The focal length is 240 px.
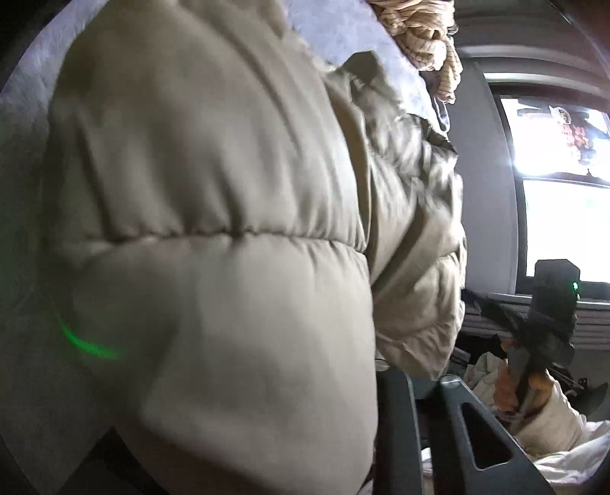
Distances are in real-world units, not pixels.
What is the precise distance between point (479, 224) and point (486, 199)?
14.0cm

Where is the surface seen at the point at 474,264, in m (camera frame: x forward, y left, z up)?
(0.956, -0.843, -0.022)

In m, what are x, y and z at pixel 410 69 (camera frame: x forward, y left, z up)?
(0.426, -0.277, 0.507)

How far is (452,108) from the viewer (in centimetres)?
96.2

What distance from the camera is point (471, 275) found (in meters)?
0.97

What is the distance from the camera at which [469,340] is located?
0.98 metres

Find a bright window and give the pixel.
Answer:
[561,171]

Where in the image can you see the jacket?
[214, 236]

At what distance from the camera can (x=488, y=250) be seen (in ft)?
2.97

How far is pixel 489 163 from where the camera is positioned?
0.87 m

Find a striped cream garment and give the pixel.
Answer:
(423, 34)

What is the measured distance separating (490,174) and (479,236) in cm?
33.8

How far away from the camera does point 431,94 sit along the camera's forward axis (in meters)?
0.59

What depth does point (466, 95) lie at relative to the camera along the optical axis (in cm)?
89.0

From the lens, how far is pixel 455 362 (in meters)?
0.98

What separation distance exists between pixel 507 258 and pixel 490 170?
0.46 m

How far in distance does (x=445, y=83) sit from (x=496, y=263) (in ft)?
2.78
